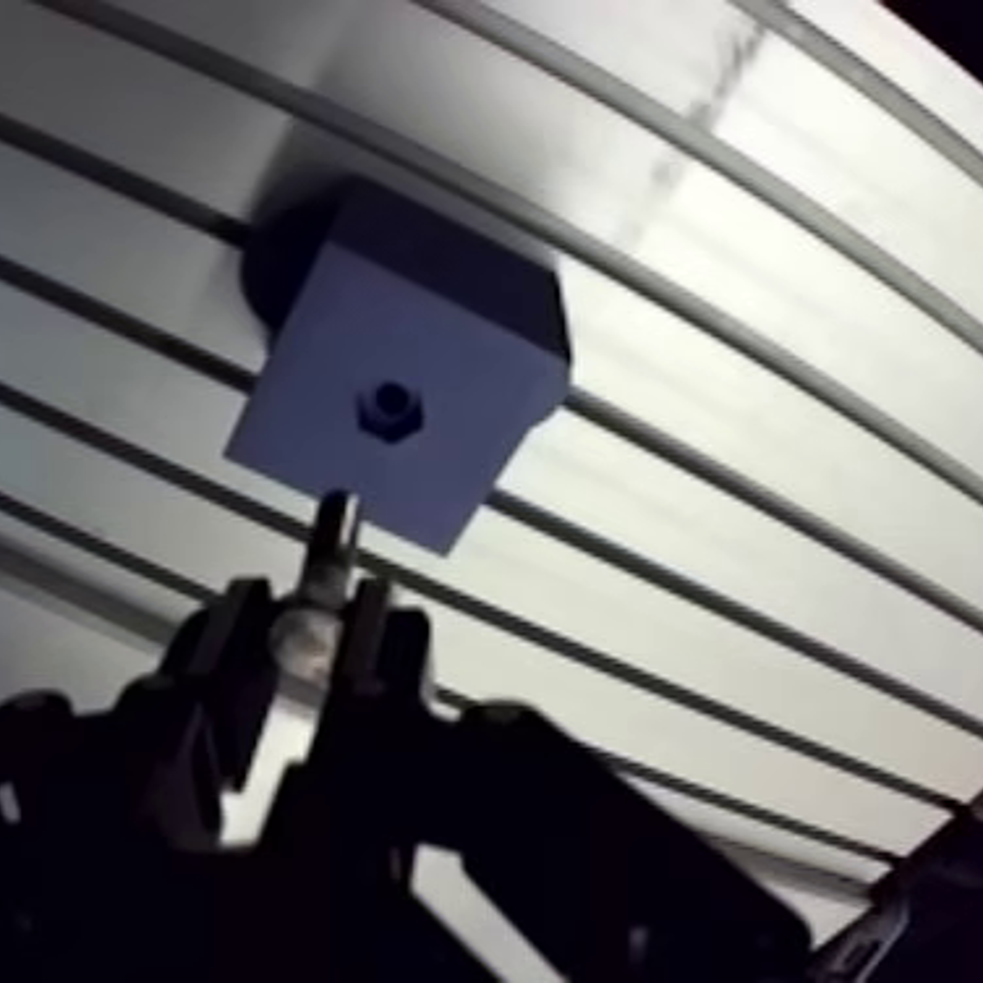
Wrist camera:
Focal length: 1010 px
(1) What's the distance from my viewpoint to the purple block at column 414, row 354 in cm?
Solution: 26.7
